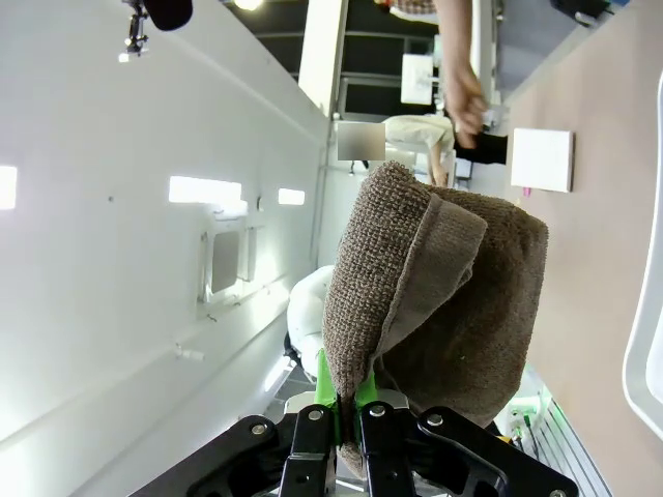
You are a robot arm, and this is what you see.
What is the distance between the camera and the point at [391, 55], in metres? I'd say 5.297m.
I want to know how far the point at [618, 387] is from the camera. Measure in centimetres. 33.8cm or so.
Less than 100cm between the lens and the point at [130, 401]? No
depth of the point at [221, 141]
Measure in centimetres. It's roughly 282.6cm from the lens.
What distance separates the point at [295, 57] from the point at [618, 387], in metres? Straight line: 5.829m.
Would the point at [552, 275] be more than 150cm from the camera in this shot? No
